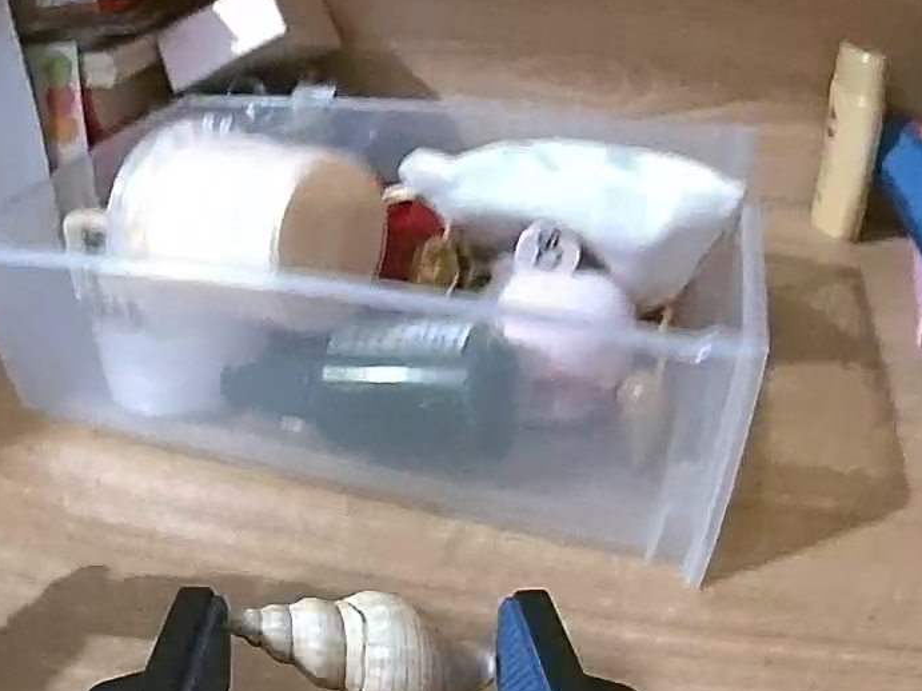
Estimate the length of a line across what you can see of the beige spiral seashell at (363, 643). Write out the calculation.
Real size ≈ 1.6 cm
Edge pixels: (336, 690), (393, 595)
Size in the image = √((393 − 336)² + (690 − 595)²) = 111 px
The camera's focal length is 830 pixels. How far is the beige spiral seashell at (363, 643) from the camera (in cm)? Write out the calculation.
Depth = focal length × real size ÷ size in the image = 830 × 1.6 ÷ 111 = 12.0 cm
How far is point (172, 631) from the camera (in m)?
0.103
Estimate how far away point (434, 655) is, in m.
0.117
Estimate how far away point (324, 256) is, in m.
0.228
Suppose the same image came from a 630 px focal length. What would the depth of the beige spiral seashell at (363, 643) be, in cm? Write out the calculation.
Depth = focal length × real size ÷ size in the image = 630 × 1.6 ÷ 111 = 9.1 cm
